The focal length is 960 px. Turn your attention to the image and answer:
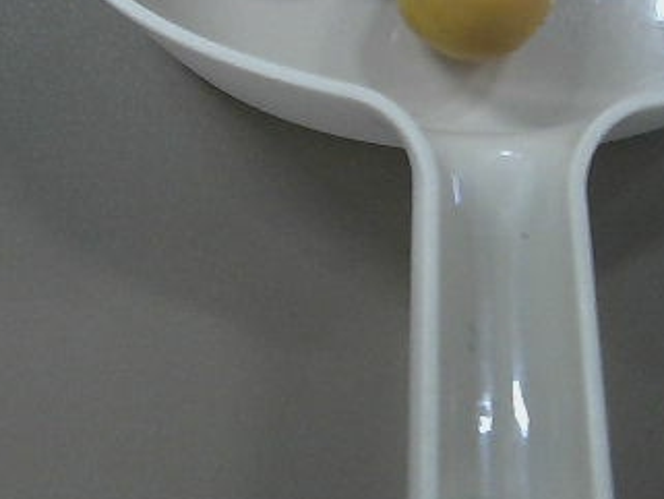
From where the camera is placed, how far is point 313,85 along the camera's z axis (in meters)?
0.189

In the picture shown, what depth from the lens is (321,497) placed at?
227 millimetres

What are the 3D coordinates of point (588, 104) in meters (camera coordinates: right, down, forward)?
(0.063, -0.035, 0.234)

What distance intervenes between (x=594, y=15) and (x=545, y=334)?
9.3 cm

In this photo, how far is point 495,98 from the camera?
0.770 ft

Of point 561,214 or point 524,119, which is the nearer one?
point 561,214

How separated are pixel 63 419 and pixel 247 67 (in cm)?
9.9

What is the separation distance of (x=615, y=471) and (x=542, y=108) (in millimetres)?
87

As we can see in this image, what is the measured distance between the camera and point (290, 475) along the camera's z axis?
0.747 feet

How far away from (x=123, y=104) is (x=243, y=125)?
0.101 feet

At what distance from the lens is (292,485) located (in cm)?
22.7

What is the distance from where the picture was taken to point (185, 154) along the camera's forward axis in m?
0.239

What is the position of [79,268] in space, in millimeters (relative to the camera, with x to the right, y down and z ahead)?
(-61, 4, 235)

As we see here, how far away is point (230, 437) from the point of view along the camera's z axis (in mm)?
229

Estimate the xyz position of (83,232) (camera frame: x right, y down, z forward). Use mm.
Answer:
(-61, -4, 236)

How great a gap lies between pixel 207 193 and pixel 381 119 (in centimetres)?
6.0

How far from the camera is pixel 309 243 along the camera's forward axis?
0.235 meters

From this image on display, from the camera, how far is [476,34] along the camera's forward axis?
0.218m

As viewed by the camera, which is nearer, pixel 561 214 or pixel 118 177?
pixel 561 214

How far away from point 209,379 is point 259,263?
3.0 centimetres

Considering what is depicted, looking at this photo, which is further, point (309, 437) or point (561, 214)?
point (309, 437)
